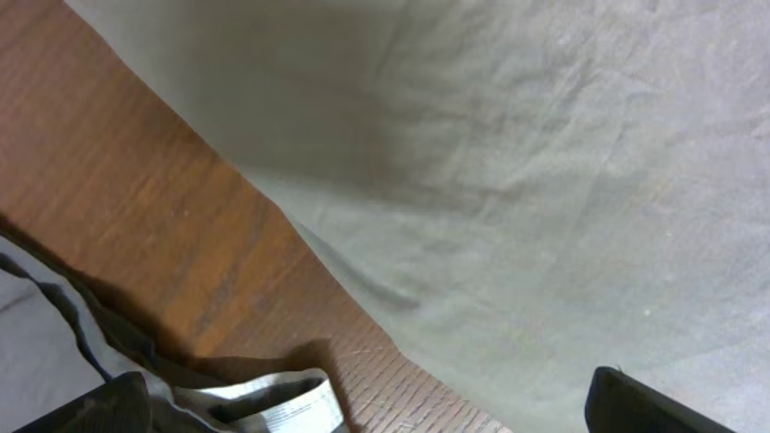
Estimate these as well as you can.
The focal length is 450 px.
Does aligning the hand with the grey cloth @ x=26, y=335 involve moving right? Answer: no
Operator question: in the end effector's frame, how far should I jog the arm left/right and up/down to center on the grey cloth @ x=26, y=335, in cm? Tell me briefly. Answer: The gripper should go 18.5 centimeters left and 7.4 centimeters down.
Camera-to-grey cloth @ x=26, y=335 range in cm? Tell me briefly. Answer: That's 24.0 centimeters.
